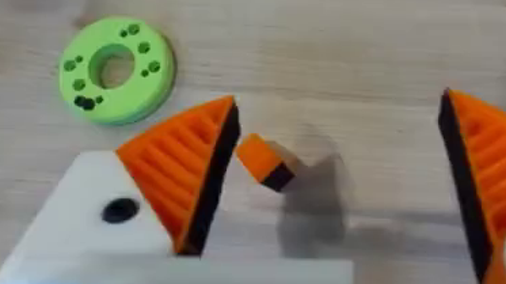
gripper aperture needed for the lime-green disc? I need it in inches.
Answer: ~3.6 inches.
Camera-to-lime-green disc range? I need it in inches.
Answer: ~15.2 inches.
